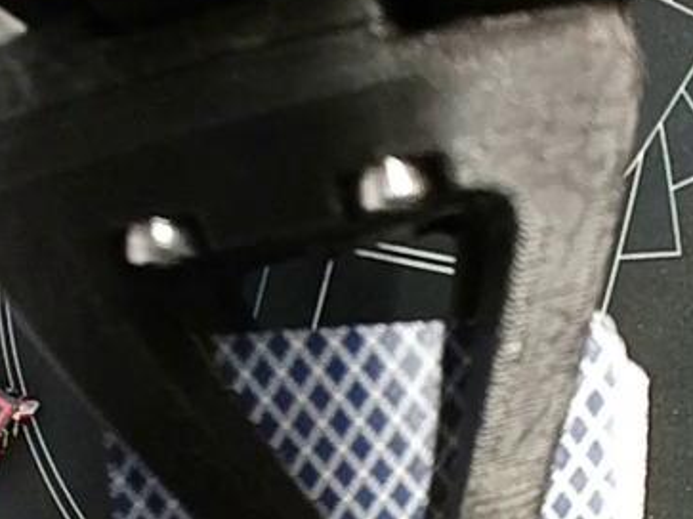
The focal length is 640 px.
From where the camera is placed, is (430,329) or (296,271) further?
(296,271)

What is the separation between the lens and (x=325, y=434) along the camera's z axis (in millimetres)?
70

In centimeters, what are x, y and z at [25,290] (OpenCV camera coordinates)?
(-2.9, 0.3, 5.3)

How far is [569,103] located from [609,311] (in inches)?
4.62

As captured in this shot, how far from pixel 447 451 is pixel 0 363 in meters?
0.23

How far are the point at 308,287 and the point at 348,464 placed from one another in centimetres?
11.8

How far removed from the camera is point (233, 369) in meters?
0.07

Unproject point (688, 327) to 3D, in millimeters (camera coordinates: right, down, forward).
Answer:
(85, 17, 144)

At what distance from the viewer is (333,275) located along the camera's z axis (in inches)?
7.23

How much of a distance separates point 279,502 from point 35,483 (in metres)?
0.20

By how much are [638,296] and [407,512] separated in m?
0.11

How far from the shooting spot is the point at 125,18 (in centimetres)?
4.7

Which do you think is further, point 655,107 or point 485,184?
point 655,107

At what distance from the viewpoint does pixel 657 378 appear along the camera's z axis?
145 mm

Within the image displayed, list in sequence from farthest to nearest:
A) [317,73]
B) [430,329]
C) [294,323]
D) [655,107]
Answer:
[294,323]
[655,107]
[430,329]
[317,73]

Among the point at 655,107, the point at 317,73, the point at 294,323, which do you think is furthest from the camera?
the point at 294,323

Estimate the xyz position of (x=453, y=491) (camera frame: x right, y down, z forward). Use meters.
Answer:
(0.011, 0.024, 0.062)

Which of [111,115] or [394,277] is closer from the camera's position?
[111,115]

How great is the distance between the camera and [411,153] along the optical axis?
5.0 cm

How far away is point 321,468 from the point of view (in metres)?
0.07

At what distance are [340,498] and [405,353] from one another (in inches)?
0.71

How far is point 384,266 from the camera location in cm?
17.8

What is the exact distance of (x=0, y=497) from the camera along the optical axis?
0.733 feet
